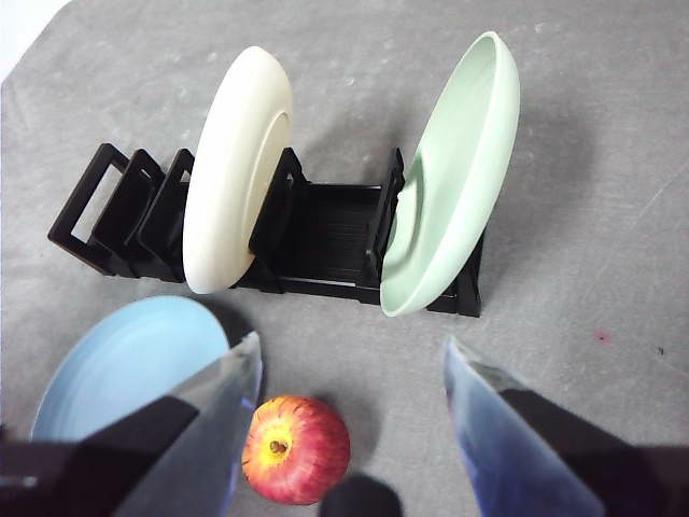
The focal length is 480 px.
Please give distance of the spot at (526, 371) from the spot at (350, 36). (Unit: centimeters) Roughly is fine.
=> approx. 46 centimetres
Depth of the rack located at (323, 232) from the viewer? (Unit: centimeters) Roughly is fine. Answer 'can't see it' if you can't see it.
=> approx. 46 centimetres
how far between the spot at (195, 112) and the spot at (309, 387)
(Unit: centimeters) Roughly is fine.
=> approx. 40 centimetres
